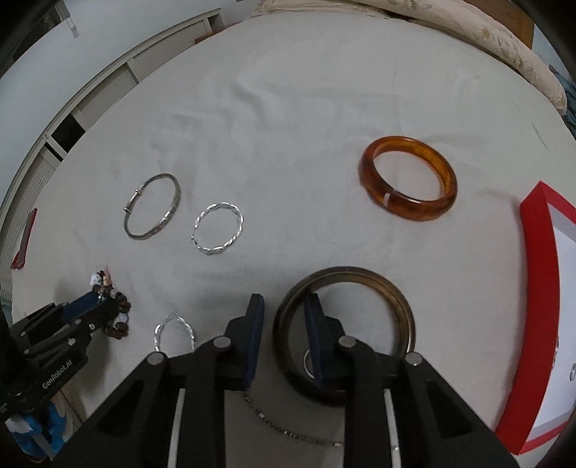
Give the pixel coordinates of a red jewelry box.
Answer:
[532, 287]

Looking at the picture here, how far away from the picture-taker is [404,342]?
9.6 centimetres

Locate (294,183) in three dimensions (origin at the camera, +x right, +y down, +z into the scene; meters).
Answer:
(0.007, -0.042, 0.153)

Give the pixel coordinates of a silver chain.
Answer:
(288, 433)

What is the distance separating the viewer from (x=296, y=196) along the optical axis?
148mm

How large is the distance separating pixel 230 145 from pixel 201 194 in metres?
0.06

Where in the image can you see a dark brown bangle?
(392,291)

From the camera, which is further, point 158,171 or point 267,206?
point 158,171

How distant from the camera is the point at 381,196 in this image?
131 millimetres

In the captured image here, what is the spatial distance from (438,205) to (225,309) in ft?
0.49

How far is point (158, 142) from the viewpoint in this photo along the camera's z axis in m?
0.22

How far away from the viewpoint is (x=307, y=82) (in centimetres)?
21.8

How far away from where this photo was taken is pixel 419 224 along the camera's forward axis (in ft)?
0.41

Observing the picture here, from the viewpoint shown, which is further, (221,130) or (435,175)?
(221,130)

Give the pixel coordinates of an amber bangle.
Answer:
(406,212)

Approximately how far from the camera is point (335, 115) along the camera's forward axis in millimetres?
180

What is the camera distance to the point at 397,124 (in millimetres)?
165

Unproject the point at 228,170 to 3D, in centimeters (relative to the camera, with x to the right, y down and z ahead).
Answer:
(-4.6, -5.9, 17.0)

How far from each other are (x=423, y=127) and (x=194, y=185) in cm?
21.8

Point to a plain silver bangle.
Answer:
[172,212]

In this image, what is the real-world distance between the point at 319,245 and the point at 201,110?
0.23 m

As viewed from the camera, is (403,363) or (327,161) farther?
(327,161)
